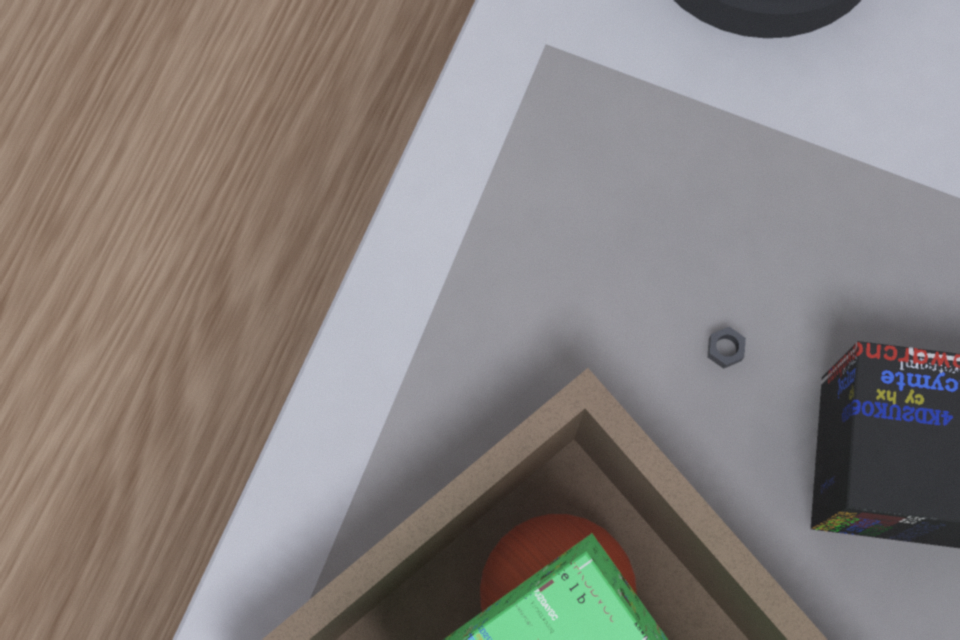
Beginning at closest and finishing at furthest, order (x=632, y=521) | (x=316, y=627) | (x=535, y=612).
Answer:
(x=535, y=612) → (x=316, y=627) → (x=632, y=521)

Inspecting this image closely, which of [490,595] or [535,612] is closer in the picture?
[535,612]

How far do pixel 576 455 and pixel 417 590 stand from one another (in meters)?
0.095

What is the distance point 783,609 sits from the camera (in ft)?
2.066

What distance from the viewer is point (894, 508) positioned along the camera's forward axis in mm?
643

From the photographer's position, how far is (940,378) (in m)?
0.657

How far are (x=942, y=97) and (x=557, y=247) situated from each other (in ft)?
0.670

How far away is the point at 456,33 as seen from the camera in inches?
62.84

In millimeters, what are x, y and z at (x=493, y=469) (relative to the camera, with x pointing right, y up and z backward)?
(6, -61, -644)

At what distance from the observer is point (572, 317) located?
29.04 inches

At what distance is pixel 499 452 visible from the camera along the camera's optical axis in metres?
0.645

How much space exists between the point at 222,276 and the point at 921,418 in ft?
3.225

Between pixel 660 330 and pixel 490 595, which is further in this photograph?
pixel 660 330

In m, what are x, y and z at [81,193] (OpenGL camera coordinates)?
(-0.394, 0.125, -1.551)

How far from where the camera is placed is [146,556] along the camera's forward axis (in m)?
1.461

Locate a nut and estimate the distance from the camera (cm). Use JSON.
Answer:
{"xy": [732, 337], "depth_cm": 72.9}

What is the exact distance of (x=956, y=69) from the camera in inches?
30.34

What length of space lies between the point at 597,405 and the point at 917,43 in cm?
27.0
